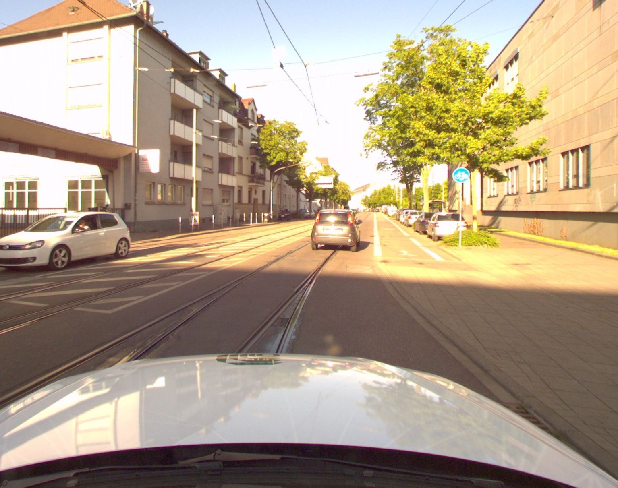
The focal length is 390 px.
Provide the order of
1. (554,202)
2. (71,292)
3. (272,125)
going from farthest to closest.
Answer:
(272,125), (554,202), (71,292)

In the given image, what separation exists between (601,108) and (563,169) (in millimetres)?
3715

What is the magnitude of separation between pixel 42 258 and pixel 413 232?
79.7 ft

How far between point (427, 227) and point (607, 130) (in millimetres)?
10832

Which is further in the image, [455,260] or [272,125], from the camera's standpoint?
[272,125]

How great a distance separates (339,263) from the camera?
37.1ft

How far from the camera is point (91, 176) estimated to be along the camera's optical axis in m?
21.5

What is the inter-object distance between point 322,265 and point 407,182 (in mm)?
36516

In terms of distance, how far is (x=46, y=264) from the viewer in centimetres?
863

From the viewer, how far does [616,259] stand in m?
13.1

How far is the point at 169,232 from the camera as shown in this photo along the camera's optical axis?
21.9 metres

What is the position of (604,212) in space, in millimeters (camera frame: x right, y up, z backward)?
(10712, 1266, -16706)

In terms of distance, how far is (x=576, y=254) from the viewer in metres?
14.4

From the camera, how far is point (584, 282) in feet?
31.9

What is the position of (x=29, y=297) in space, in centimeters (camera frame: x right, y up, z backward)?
(-465, -90, -589)

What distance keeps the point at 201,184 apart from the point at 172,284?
80.1 feet

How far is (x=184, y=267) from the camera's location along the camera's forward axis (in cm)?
965

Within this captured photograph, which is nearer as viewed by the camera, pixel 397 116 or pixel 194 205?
pixel 194 205

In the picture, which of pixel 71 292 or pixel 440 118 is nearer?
pixel 71 292

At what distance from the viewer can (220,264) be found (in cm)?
1012

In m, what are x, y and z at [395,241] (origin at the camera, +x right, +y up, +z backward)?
(4.02, 0.19, -20.37)

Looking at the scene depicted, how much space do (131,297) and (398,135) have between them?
28237 mm

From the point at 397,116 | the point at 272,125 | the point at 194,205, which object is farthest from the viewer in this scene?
the point at 272,125
